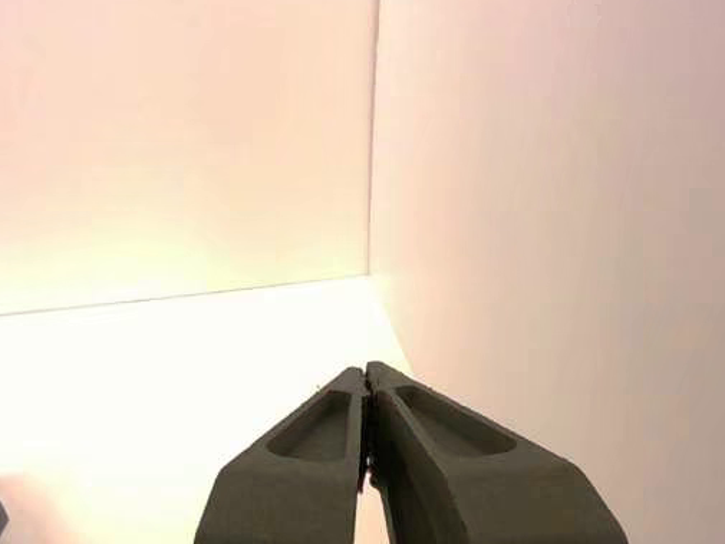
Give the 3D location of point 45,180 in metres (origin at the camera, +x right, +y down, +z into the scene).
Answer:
(-0.363, -0.105, 0.676)

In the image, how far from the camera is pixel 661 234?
0.313 metres

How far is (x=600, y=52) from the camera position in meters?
0.343

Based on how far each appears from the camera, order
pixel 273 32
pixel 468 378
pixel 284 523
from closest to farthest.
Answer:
pixel 284 523
pixel 468 378
pixel 273 32

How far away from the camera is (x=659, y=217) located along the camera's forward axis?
31.2 centimetres

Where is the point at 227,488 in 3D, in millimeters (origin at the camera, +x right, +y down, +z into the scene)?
(-17, 28, 76)

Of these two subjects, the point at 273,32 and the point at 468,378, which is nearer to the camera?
the point at 468,378

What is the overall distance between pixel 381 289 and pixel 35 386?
1.384 feet

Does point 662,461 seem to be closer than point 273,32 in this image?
Yes

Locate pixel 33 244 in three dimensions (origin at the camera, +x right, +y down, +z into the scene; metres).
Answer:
(-0.396, -0.033, 0.710)

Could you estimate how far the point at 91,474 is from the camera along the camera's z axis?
553 millimetres

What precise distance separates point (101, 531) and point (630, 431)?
0.427 meters

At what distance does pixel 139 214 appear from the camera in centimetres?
72.4

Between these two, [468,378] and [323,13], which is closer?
[468,378]

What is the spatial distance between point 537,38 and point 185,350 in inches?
19.83

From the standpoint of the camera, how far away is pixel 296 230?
78.9cm

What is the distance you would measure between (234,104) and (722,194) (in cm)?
53.3

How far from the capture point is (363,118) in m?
0.734

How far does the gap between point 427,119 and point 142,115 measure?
317mm

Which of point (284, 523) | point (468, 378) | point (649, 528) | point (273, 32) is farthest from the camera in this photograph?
point (273, 32)

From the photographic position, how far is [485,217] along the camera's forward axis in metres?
0.490

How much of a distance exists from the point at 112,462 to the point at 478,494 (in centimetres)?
57.0

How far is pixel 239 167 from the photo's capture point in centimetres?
72.6
